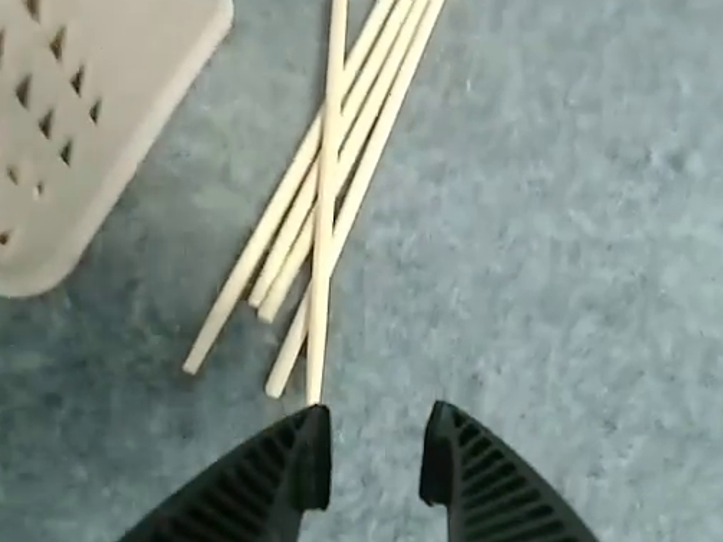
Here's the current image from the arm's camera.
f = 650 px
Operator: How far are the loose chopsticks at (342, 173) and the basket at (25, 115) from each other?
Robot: Approximately 100 mm.
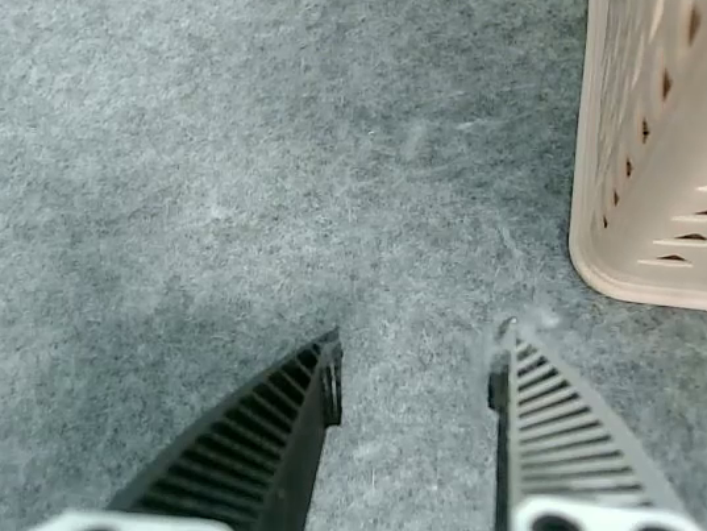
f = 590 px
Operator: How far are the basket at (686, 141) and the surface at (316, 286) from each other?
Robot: Approximately 128 mm.
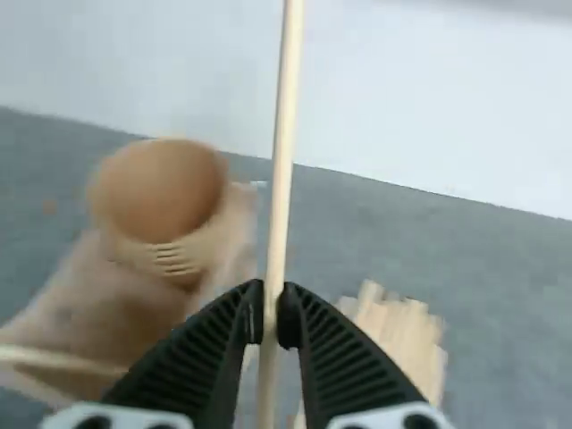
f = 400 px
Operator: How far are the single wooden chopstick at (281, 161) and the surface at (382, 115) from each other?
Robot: Approximately 317 mm.
